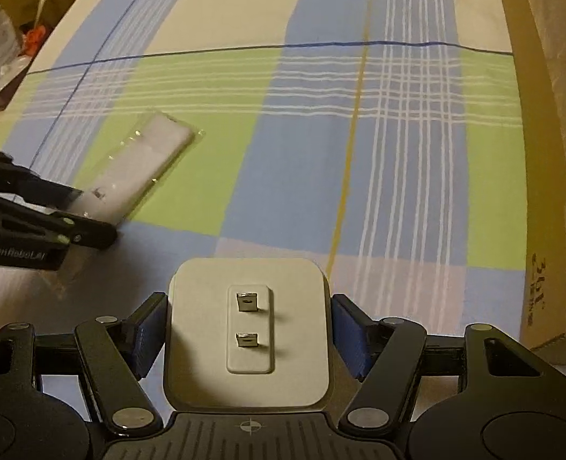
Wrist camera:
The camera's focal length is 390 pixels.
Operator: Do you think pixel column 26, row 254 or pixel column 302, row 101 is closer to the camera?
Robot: Pixel column 26, row 254.
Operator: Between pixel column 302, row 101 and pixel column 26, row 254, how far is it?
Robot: Around 20.3cm.
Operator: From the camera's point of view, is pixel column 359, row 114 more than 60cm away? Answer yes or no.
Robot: No.
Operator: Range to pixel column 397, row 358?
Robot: Around 8.2cm.
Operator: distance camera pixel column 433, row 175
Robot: Around 22.5cm.
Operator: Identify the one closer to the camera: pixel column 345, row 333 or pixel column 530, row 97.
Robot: Pixel column 345, row 333.
